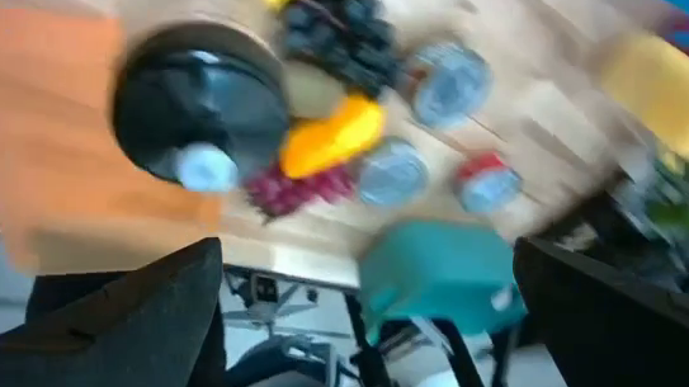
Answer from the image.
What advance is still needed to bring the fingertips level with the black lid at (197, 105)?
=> 1.6 inches
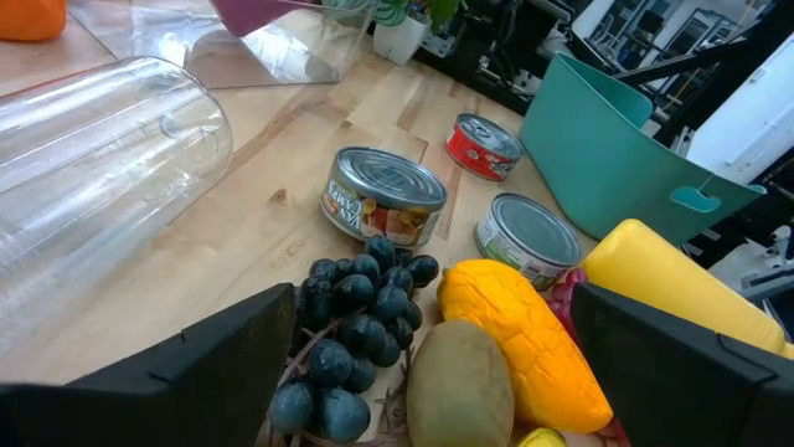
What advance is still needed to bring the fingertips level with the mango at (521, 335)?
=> 3.3 inches
